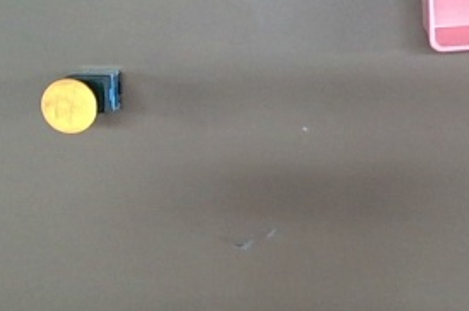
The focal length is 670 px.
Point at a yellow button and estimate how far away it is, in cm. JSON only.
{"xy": [71, 105], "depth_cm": 46.3}
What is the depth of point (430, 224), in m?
0.549
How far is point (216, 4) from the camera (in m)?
0.522
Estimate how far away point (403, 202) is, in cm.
54.6
